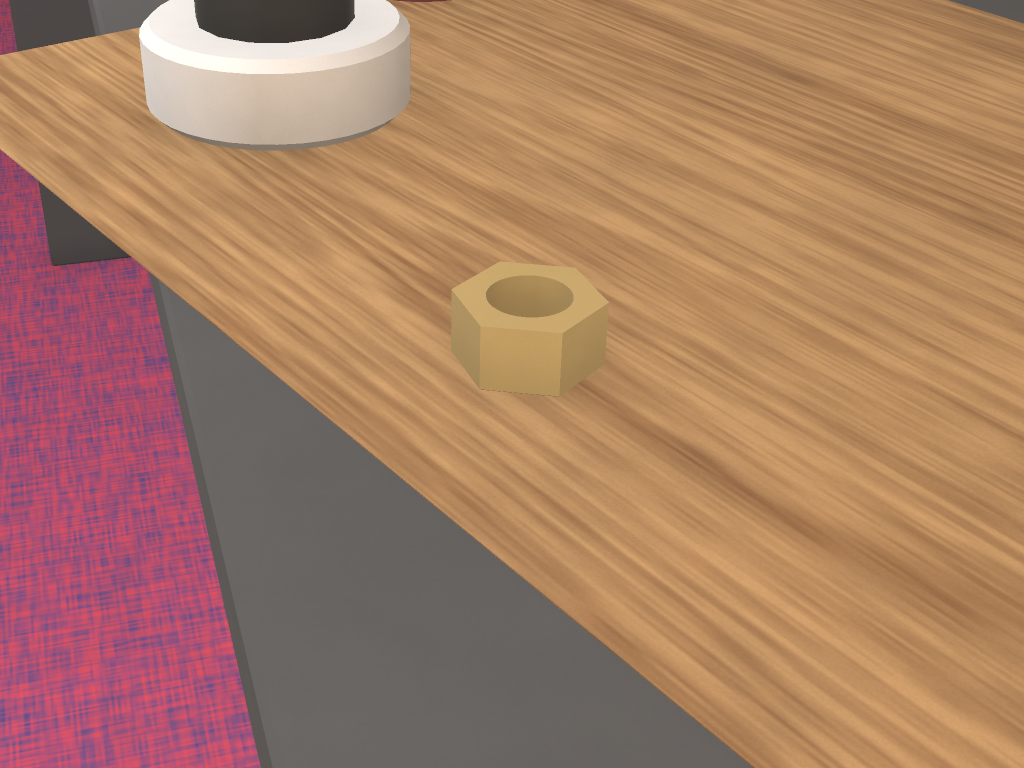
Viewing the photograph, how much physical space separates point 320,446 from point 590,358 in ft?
0.265

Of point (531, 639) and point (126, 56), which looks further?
point (126, 56)

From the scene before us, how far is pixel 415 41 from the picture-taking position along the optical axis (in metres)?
0.645

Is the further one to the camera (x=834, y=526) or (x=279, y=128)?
(x=279, y=128)

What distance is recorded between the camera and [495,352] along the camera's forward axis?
39.4 cm

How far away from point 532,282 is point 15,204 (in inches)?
73.86

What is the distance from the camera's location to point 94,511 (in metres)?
1.509

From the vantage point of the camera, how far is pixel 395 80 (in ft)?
1.810

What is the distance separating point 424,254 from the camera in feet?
1.541

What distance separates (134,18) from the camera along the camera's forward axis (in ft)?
2.177

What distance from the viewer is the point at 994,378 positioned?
41.3 cm

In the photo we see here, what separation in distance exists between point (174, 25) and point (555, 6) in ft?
0.696

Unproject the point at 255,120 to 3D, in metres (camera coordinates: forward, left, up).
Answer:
(0.527, 0.093, 0.096)

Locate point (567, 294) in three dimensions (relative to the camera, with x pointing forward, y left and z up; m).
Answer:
(0.411, -0.016, 0.025)

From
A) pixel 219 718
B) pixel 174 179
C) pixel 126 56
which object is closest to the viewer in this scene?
pixel 174 179

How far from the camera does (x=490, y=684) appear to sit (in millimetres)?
304

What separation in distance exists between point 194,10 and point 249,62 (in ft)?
0.203
